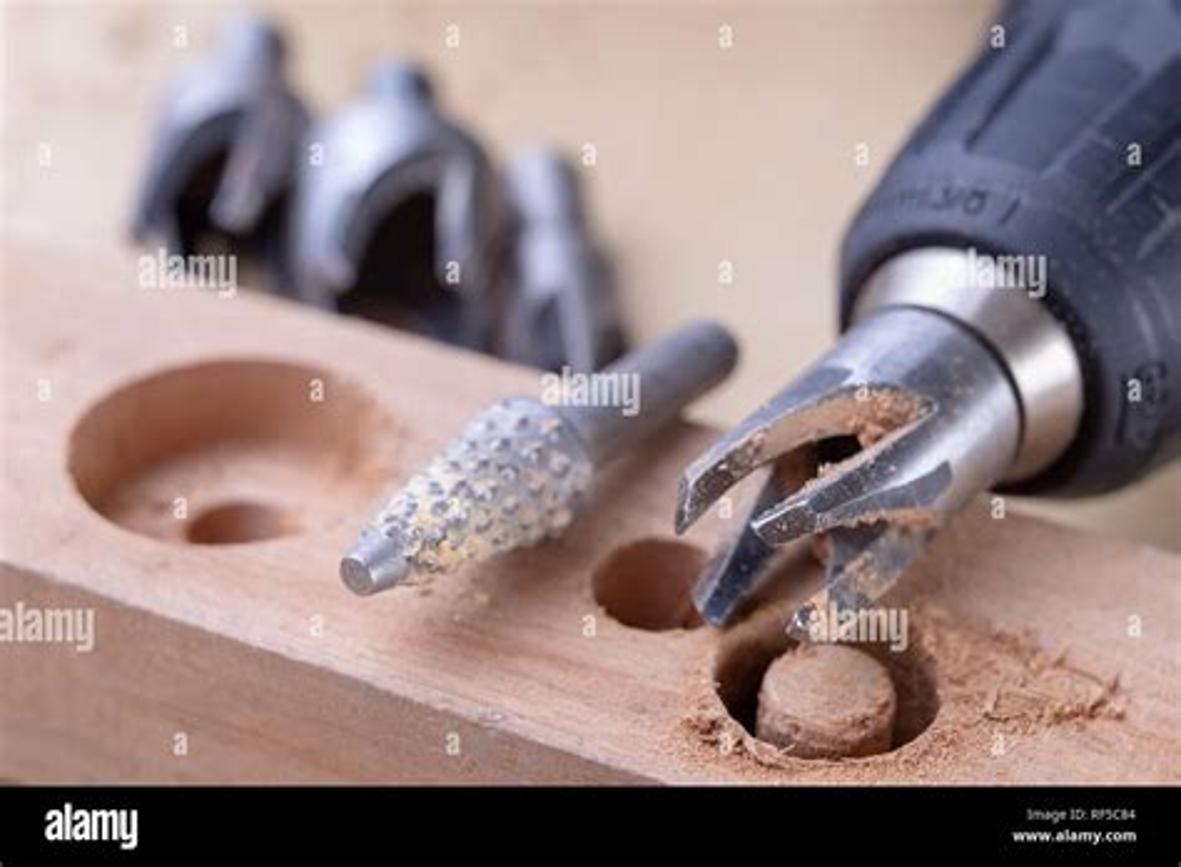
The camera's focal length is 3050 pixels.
How far is the large round hole at pixel <232, 452> from the small drilled hole at pixel <776, 644> (mm)? Leave out the unit.
=> 70
How long is the small drilled hole at pixel <776, 644> (mm)? Leave out the unit.
=> 22
What length does the large round hole at pixel <232, 452> have (mm)? Leave out the unit.
=> 35
